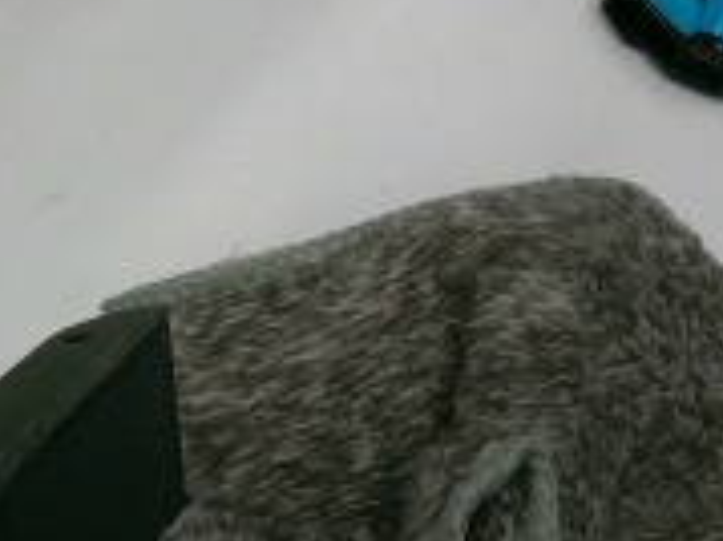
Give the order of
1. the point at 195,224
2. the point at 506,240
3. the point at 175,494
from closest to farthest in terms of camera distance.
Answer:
1. the point at 175,494
2. the point at 506,240
3. the point at 195,224

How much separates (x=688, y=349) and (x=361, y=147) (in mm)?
101

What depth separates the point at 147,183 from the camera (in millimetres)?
225

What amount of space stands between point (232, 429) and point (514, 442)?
2.64 inches

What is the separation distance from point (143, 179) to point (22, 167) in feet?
0.104

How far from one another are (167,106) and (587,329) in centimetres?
14.2

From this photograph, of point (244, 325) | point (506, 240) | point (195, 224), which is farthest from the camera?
point (195, 224)

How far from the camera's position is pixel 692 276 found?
16.3 cm

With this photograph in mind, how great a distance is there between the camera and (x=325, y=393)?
0.516 ft

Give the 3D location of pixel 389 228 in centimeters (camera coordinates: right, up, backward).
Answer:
(0.6, 0.8, -16.7)

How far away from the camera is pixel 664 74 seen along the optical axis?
0.228 meters

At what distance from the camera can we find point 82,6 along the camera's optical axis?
0.260 meters

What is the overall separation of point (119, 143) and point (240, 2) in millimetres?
57

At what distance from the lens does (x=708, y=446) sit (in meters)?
0.160

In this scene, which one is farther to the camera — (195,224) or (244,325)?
(195,224)

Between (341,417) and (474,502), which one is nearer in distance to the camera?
(474,502)

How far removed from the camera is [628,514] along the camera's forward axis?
0.489ft

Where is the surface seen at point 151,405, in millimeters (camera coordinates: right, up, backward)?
(-21, -14, -90)

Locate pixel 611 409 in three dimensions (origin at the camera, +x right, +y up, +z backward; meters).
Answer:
(0.043, -0.024, -0.145)

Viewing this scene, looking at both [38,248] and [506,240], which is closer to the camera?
[506,240]

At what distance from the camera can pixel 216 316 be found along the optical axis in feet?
0.564

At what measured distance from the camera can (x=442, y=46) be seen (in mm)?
240

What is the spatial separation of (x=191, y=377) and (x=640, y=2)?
150 mm
